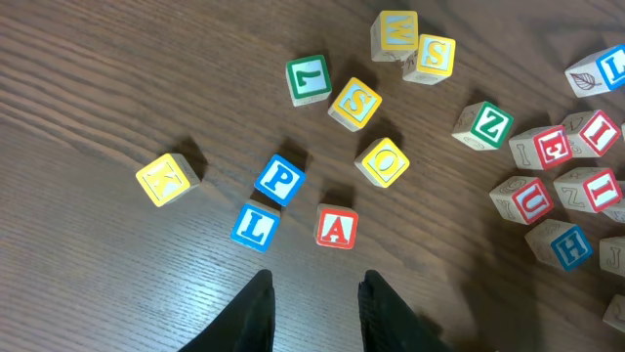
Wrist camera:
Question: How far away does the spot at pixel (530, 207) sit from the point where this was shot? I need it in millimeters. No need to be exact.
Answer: About 263 millimetres.

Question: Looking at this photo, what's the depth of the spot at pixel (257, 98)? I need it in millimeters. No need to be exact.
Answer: About 268 millimetres.

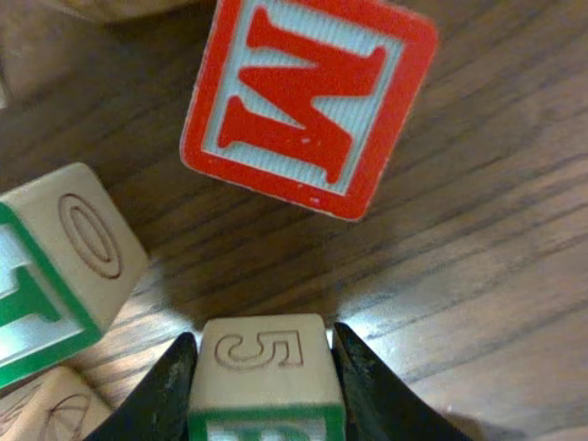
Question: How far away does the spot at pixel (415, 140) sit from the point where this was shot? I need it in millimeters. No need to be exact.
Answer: About 92 millimetres.

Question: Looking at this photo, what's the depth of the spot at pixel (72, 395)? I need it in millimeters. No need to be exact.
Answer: About 100 millimetres.

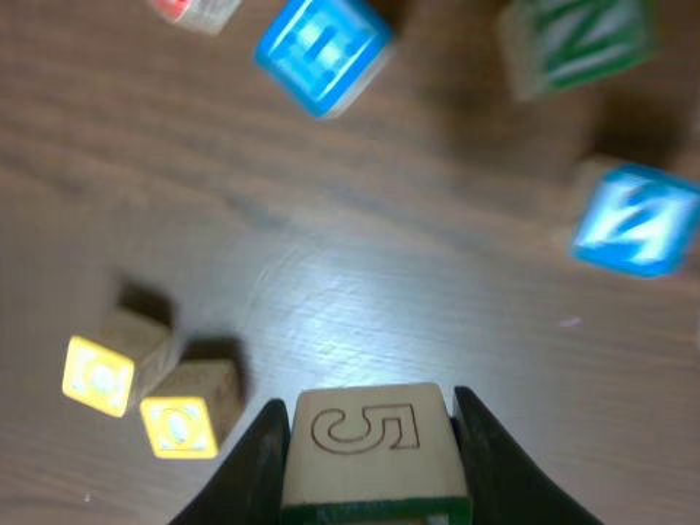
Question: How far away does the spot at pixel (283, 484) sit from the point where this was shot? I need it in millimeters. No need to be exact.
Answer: About 76 millimetres.

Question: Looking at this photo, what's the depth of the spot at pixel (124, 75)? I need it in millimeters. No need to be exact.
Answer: About 187 millimetres.

